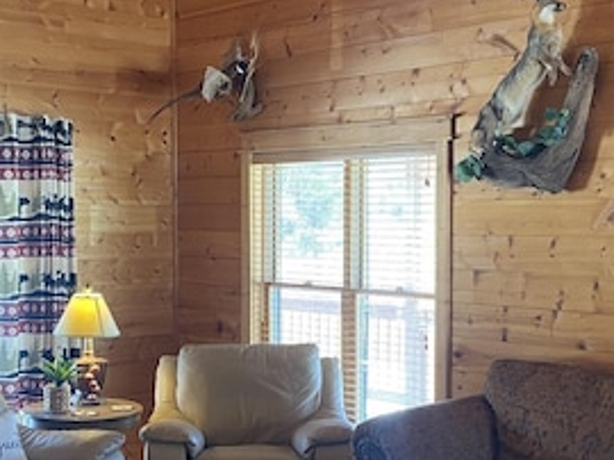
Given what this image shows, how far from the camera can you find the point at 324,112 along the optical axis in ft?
20.7

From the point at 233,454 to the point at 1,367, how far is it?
1902mm

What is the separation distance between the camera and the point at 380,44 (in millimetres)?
6008

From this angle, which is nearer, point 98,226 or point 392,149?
point 392,149

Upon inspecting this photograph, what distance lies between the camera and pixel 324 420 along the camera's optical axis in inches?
211

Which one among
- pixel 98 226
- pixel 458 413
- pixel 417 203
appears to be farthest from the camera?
pixel 98 226

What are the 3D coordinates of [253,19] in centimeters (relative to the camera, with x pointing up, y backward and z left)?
(125, -678, 32)

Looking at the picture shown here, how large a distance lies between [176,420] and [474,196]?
180 centimetres

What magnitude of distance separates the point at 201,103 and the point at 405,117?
1740 millimetres

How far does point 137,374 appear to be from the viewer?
7.16 meters

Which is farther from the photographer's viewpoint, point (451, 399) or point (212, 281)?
point (212, 281)

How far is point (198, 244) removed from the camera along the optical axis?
7.18 m

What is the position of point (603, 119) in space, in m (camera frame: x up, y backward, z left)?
(0.48, -5.01, -1.30)

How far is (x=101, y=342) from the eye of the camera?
694 cm

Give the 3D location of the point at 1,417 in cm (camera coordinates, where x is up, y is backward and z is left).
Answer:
(-80, -477, 131)

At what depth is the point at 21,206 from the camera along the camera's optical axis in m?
6.46

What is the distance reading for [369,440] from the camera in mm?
4703

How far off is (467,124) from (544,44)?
68cm

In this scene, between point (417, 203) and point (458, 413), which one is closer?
point (458, 413)

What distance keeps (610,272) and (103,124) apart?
134 inches

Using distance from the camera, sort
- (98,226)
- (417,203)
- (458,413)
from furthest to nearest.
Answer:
(98,226) > (417,203) > (458,413)

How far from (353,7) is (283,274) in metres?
1.59

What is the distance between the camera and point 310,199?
6466 mm
